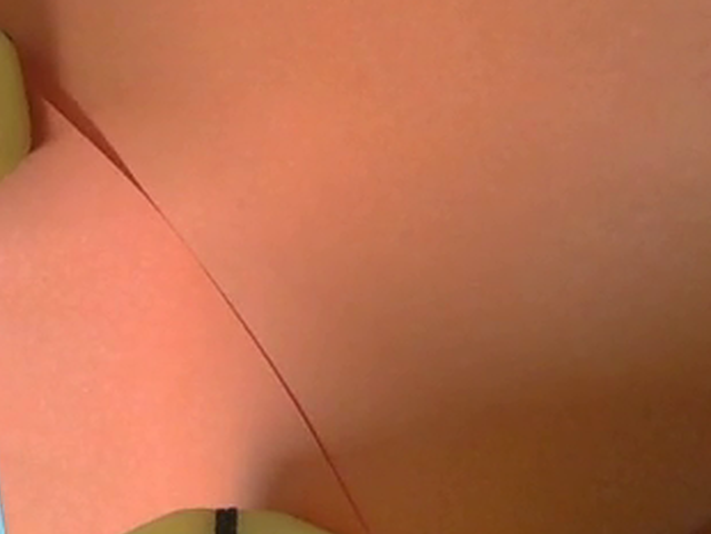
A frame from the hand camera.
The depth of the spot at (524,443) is 0.07 m.
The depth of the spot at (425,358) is 0.08 m.
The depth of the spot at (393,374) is 0.08 m.
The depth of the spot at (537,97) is 0.07 m.
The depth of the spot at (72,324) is 0.11 m.
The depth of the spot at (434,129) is 0.07 m.
